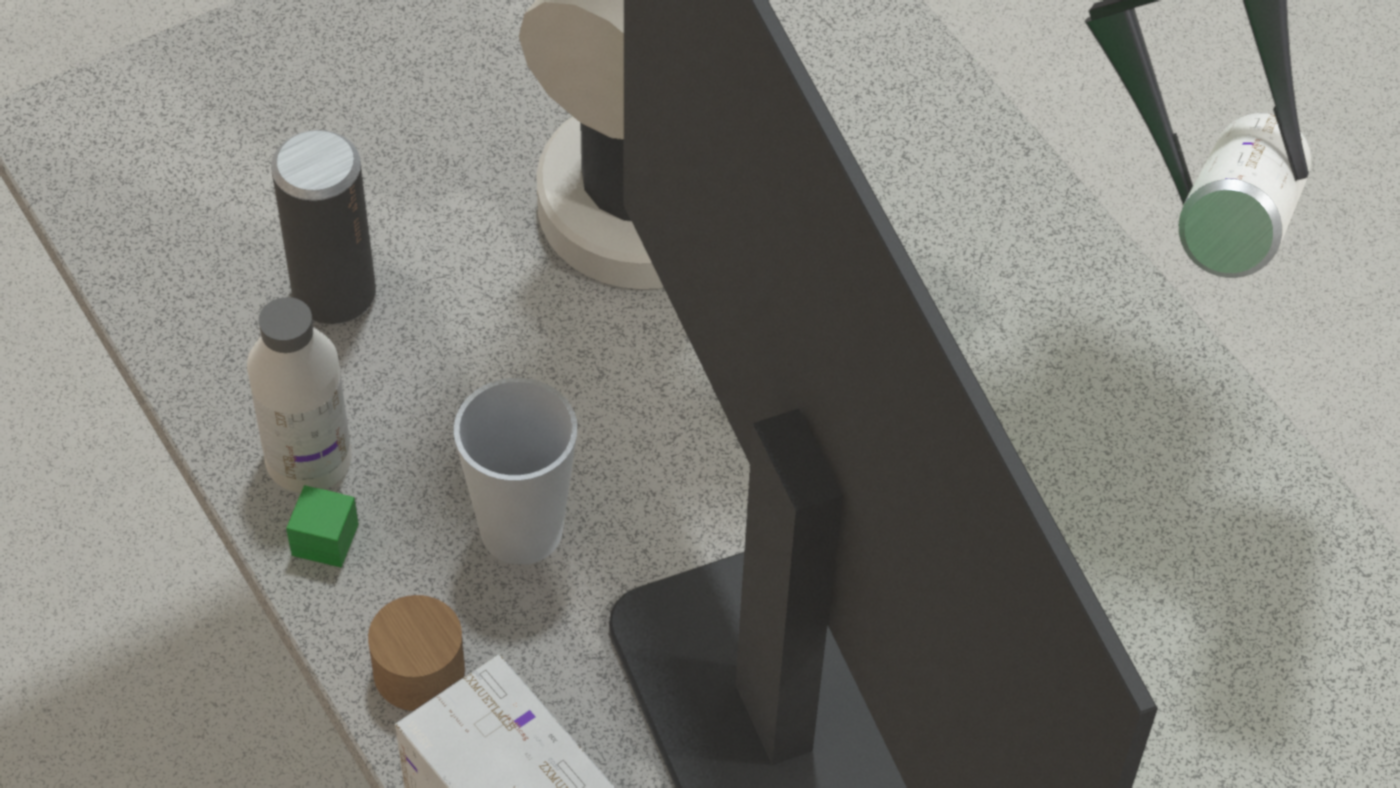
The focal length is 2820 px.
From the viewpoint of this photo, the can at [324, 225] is 1.7m away.
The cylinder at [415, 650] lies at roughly 1.6m from the camera.
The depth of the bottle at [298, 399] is 1.6m.
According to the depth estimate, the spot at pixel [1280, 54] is 1.5m from the camera.
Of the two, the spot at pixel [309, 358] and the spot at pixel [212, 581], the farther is the spot at pixel [212, 581].
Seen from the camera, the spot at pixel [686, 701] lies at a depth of 1.6m.
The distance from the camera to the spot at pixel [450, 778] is 1.5m.
